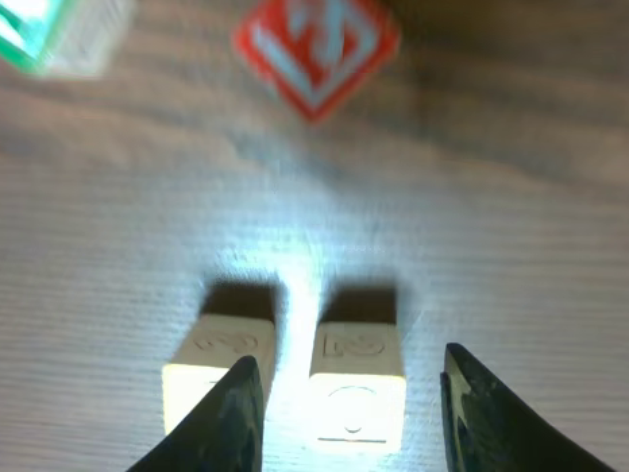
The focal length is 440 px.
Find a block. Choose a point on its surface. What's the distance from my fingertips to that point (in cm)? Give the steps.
Where the fingertips would meet: pixel (338, 388), depth ≈ 9.5 cm
Block: pixel (358, 383), depth ≈ 13.4 cm
Ahead = object depth - fingertip depth = 13.4 - 9.5 = 3.9 cm
Right of the fingertips ≈ 0.6 cm
Down from the fingertips ≈ 1.3 cm
Distance = sqrt(ahead^2 + right^2 + down^2) = sqrt(3.9^2 + 0.6^2 + 1.3^2) = 4.2 cm
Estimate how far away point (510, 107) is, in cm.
13.6
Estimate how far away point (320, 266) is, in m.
0.154
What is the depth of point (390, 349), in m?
0.146
